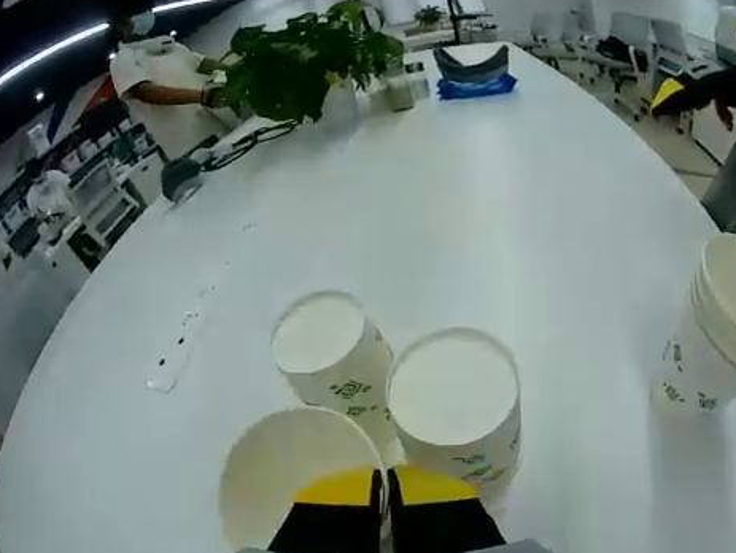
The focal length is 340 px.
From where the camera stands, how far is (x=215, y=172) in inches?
31.75

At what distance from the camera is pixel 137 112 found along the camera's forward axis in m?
1.02

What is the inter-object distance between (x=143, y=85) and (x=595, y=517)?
1.56 meters

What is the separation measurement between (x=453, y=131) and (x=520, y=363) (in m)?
0.44

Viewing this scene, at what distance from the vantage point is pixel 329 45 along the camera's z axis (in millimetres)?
538

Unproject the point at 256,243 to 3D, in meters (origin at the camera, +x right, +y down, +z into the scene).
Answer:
(-0.147, -0.045, 0.427)

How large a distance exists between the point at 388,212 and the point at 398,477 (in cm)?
32.2

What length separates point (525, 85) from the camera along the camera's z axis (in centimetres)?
65.6

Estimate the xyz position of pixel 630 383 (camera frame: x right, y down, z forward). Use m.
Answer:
(0.173, 0.066, 0.163)

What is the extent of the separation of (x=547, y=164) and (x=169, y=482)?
0.53m

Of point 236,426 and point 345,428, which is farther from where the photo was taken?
point 236,426

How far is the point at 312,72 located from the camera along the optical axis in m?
0.56

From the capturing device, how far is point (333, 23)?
0.53 metres

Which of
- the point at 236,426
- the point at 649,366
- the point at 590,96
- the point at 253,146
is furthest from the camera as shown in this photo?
the point at 253,146

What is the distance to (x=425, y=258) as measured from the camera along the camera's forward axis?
12.05 inches

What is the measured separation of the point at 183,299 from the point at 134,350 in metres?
0.10

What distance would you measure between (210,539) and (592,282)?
355mm

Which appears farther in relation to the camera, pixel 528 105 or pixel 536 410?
pixel 528 105

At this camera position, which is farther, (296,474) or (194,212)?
(194,212)

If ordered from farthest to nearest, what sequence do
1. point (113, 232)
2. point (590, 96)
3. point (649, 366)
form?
point (113, 232)
point (590, 96)
point (649, 366)

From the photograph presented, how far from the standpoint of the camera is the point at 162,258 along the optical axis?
1.720 ft

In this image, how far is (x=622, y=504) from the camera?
0.11 meters

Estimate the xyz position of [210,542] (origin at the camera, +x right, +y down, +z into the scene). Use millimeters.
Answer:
(-116, 185, 164)
